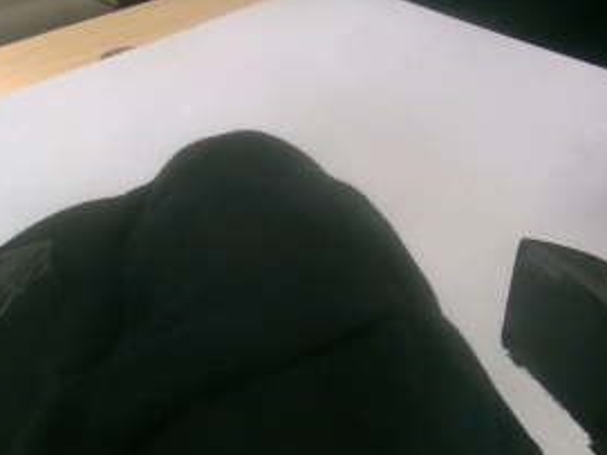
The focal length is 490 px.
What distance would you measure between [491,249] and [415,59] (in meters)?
0.205

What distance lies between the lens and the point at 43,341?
3.15 inches

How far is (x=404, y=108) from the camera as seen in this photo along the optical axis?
33.9 centimetres

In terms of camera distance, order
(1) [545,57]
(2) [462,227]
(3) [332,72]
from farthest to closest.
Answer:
(1) [545,57]
(3) [332,72]
(2) [462,227]

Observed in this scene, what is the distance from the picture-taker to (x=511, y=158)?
0.315 m

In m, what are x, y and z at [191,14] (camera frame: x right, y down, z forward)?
(-0.103, -0.196, 0.439)

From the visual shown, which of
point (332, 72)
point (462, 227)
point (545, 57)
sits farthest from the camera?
point (545, 57)

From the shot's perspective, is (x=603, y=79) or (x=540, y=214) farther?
(x=603, y=79)

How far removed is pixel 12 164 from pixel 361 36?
0.971ft

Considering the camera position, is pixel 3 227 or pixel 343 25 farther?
pixel 343 25

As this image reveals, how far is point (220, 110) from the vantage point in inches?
11.86

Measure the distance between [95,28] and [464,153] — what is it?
1.028 ft

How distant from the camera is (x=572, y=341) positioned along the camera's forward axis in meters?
0.082

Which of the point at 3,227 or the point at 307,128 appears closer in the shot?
the point at 3,227

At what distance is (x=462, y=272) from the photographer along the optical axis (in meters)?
0.236

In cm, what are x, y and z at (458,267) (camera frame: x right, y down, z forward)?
(7.1, 1.9, 23.8)

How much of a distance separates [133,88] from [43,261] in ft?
0.814

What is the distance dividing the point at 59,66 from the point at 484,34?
363 millimetres

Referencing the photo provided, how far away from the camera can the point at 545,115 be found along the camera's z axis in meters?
0.361

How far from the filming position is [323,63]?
36.9cm

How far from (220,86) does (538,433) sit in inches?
10.19

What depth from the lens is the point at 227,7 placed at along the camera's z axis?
0.457 m

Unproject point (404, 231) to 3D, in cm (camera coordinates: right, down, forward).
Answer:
(4.9, 0.2, 24.9)
